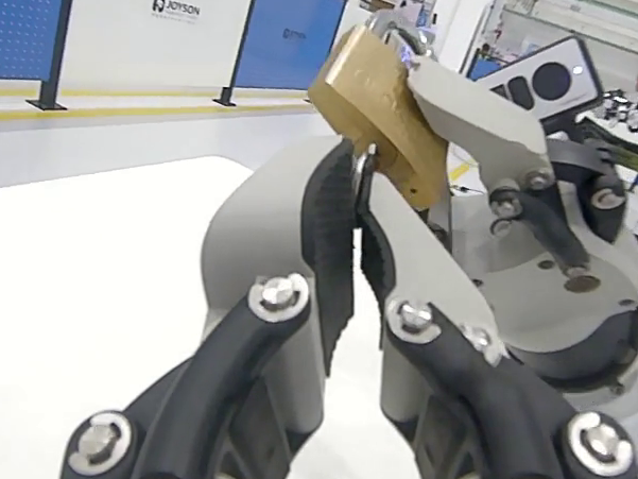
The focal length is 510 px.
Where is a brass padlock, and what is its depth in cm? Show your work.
Position in the image: (361, 92)
Endpoints: (330, 55), (446, 171)
Apparent size = √((446 − 330)² + (171 − 55)²) = 164 px
Physical size ≈ 4.2 cm
Depth = focal length × physical size / apparent size = 510 × 4.2 / 164 = 13.1 cm
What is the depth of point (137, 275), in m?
0.454
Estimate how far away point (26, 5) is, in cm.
216.0
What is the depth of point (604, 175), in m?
0.152
